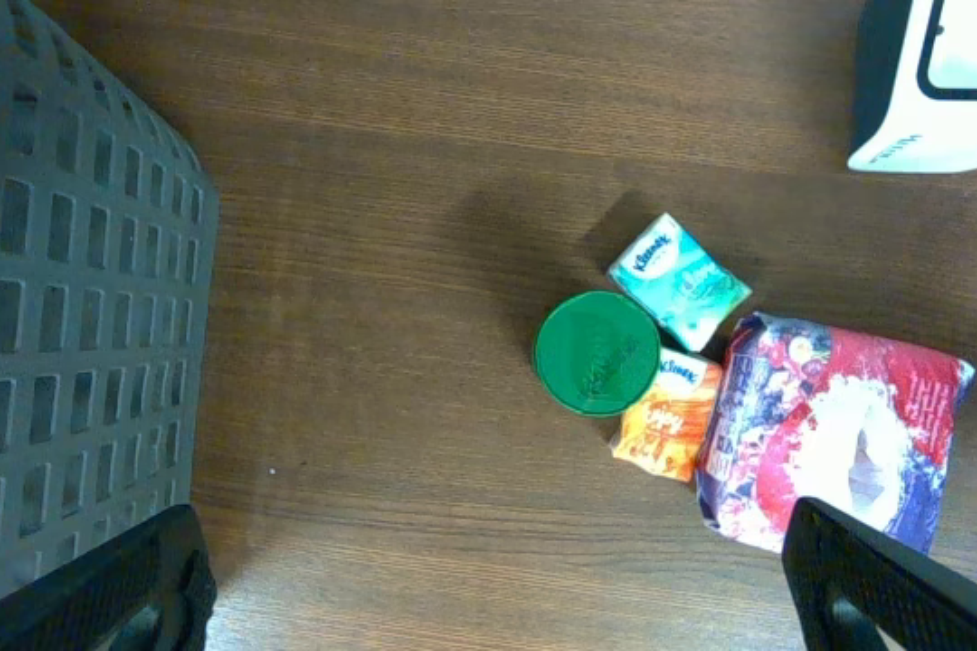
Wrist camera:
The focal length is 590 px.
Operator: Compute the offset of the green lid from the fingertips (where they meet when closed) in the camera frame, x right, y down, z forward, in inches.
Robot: (2.0, -0.9, 8.5)
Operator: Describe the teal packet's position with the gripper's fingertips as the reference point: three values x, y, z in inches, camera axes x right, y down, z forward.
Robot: (4.0, -2.7, 10.4)
